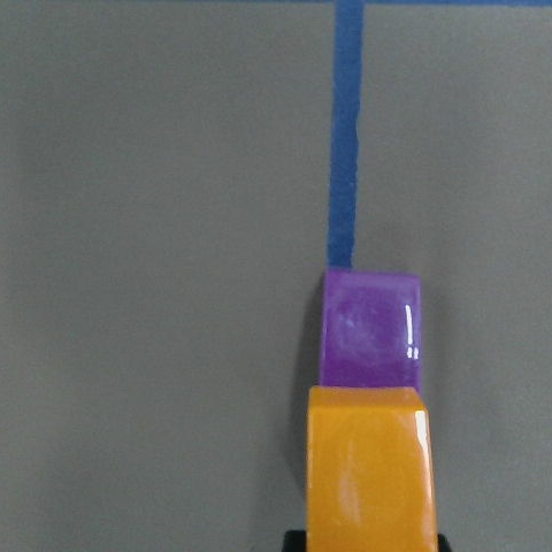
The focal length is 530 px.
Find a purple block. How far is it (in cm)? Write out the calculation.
Pixel: (370, 334)
Opposite edges: (323, 327), (420, 331)
Size in pixels = √((420 − 323)² + (331 − 327)²) = 97 px
Physical size ≈ 3.2 cm
Depth = focal length × physical size / size in pixels = 530 × 3.2 / 97 = 17.5 cm
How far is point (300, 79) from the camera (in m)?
0.18
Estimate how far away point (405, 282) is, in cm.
17.2
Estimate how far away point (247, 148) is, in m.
0.19
